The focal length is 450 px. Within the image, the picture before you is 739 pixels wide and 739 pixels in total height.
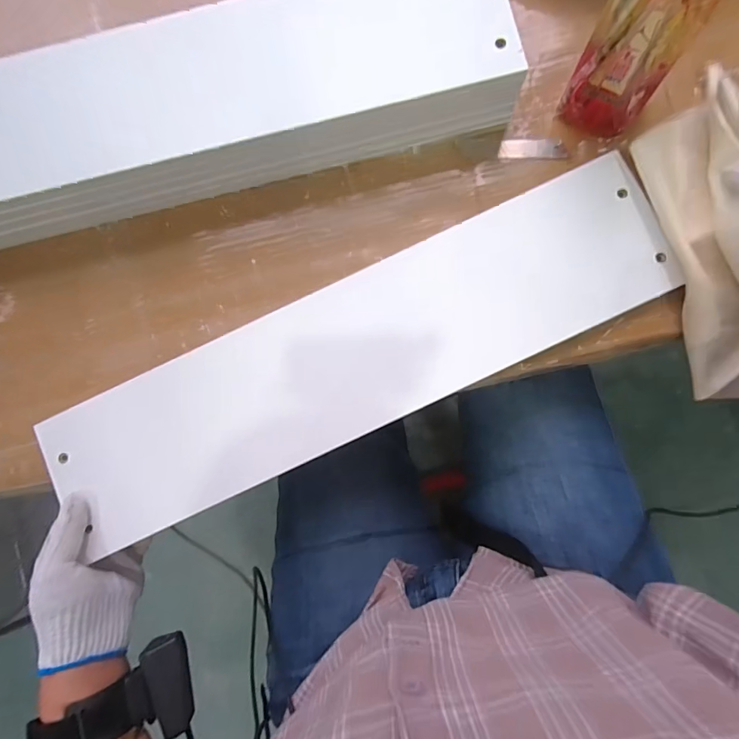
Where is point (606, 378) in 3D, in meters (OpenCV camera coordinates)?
(0.615, 0.024, 1.156)

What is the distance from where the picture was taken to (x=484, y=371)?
0.369 m

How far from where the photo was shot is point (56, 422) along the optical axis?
0.388m

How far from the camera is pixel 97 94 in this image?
444mm

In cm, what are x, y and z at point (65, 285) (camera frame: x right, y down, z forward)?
(-28.8, -8.0, 42.3)

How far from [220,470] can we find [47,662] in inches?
7.12

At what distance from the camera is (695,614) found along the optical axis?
0.857ft

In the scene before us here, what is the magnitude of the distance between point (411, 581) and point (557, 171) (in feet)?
1.303

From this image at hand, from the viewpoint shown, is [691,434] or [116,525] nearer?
[116,525]

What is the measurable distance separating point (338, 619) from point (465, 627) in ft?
0.549

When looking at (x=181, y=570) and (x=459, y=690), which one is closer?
(x=459, y=690)

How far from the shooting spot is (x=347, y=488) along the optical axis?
0.448 meters

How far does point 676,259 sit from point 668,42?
5.98 inches

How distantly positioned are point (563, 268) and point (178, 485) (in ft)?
1.239

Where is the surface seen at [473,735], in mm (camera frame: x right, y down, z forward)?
(50, 176, 215)

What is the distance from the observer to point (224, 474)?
38.0 centimetres

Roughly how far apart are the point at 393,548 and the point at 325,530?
0.072 meters

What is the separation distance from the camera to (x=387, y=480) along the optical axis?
472 millimetres

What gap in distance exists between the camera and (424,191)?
40.9cm

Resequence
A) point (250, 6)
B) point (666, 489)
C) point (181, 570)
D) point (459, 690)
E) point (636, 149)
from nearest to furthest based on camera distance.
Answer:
point (459, 690) < point (636, 149) < point (250, 6) < point (181, 570) < point (666, 489)

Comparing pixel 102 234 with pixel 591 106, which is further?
pixel 102 234

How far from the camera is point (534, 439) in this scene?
436mm

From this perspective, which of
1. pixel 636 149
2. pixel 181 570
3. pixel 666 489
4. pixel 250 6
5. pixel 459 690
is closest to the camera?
pixel 459 690
